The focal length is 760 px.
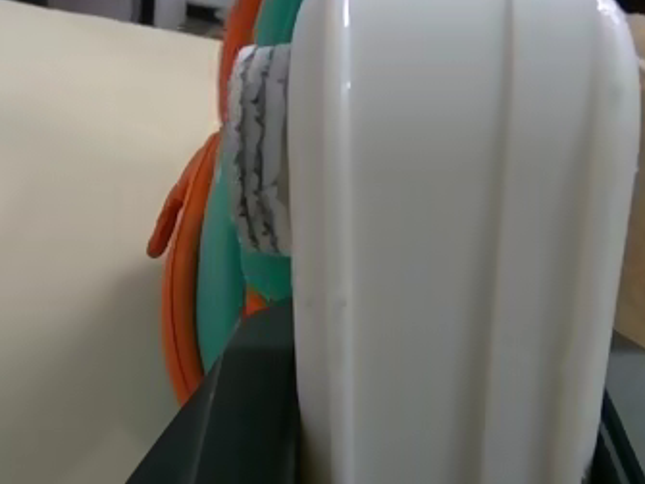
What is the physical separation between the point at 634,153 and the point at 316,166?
26 millimetres

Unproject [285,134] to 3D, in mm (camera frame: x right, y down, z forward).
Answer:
(-3, -10, 70)

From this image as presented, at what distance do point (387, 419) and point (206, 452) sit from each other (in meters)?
0.015

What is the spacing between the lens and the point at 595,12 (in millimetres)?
62

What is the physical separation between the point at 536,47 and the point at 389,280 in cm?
2.2

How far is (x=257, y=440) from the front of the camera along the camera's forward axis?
2.38 inches

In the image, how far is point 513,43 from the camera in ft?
0.199

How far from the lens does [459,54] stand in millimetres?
61

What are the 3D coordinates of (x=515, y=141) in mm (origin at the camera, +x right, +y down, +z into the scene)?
(15, -8, 59)

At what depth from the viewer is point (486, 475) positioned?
2.38 inches

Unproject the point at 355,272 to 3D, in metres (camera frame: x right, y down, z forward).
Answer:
(0.003, 0.002, 0.060)

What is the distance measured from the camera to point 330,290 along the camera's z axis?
6.1 cm

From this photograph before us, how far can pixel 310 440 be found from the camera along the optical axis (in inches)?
2.47

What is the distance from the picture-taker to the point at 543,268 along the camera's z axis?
0.194ft

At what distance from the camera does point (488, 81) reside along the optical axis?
0.060 meters
